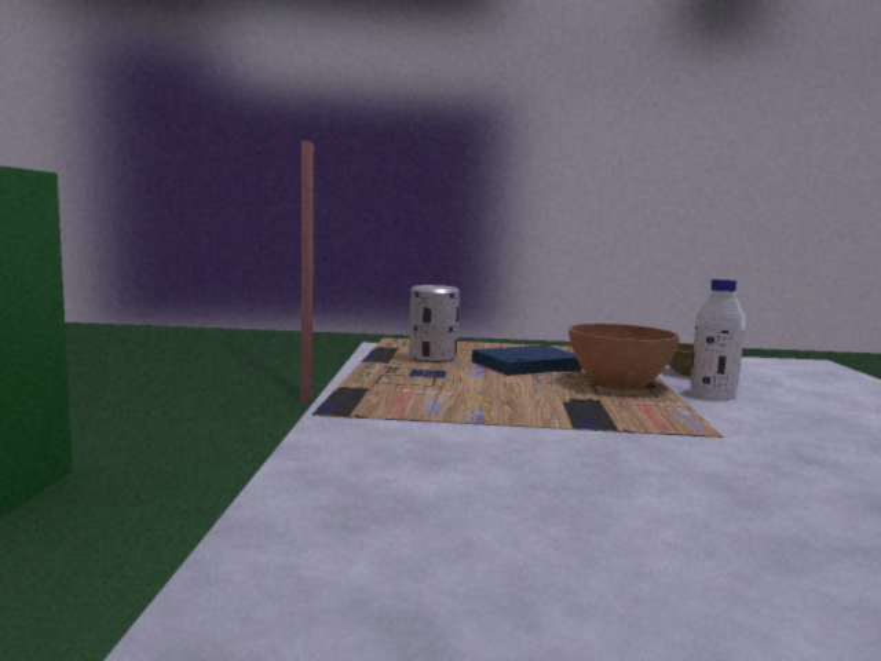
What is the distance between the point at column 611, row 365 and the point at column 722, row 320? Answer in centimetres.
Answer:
14
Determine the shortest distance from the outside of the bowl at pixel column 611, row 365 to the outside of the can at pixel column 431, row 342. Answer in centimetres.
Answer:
18
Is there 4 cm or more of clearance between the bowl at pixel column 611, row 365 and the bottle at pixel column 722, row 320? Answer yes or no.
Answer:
No
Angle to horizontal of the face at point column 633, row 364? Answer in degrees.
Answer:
64
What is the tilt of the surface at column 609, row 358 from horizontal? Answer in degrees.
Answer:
67
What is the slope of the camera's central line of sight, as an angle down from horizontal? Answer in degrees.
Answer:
9
